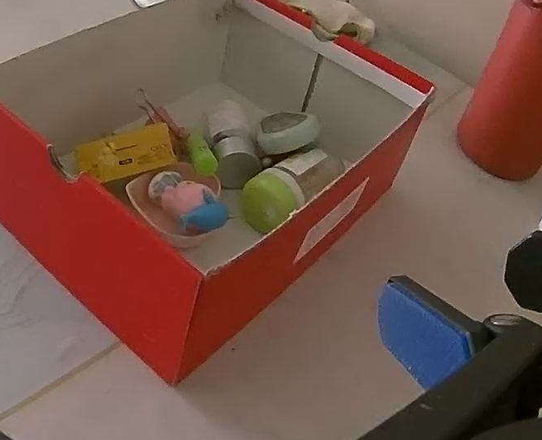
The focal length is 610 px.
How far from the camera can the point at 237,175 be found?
1.552ft

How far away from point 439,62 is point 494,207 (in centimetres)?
30.3

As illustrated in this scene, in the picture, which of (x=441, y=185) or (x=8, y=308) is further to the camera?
(x=441, y=185)

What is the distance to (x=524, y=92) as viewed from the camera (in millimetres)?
522

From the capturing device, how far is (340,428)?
1.195 ft

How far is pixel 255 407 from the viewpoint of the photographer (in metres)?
0.362

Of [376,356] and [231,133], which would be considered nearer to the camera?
[376,356]

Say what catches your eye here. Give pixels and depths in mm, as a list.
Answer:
- silver-capped jar (235, 136): 471 mm
- green-capped jar (276, 193): 433 mm
- open red cardboard box (112, 247): 321 mm
- pale green round case (289, 132): 467 mm
- toy (178, 206): 407 mm
- yellow carton (125, 154): 428 mm

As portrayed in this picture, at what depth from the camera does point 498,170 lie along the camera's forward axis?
1.909 ft

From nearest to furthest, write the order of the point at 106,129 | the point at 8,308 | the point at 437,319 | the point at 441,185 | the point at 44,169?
1. the point at 437,319
2. the point at 44,169
3. the point at 8,308
4. the point at 106,129
5. the point at 441,185

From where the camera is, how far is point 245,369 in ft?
1.248

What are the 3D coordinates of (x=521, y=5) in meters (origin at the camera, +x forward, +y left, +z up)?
(0.488, -0.226, 0.180)

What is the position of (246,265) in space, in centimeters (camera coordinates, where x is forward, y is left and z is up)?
(31.3, 1.2, -2.3)

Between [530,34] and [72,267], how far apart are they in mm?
414

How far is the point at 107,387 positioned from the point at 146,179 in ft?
0.525

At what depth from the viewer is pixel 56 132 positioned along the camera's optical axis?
0.444 metres

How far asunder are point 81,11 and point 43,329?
0.415 m

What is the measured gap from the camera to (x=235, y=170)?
1.533ft
